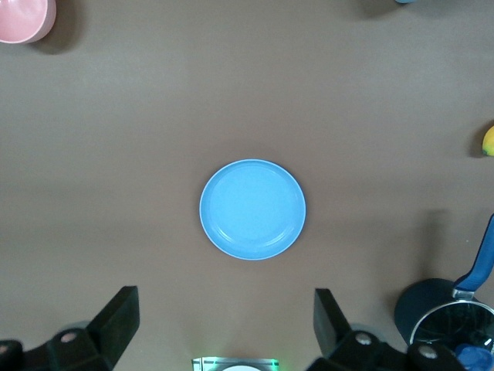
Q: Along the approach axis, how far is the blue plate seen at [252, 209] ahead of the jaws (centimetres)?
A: About 41.7 centimetres
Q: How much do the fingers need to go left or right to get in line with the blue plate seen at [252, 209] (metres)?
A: Right 0.022 metres
